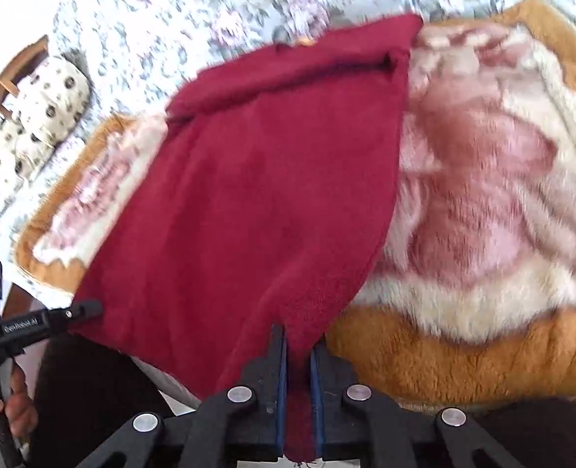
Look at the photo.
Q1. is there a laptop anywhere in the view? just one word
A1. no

Q2. What's the camera's distance to the blanket near (535, 351) (mm)?
A2. 112

Q3. Find the distance between point (481, 339) and the camera. Give it in mm.
A3. 128

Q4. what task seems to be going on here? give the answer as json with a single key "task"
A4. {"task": "handling or folding a dark red cloth on a bed"}

Q5. Estimate how far from the lens point (252, 219) is. Give it in mm.
A5. 237

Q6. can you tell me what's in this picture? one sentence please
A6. a dark red piece of fabric is draped over a fuzzy floral blanket with a brownish border, with black gripper parts along the bottom and a hand at the left edge.

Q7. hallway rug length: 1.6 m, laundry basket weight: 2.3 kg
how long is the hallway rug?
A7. the hallway rug is 1.6 m long.

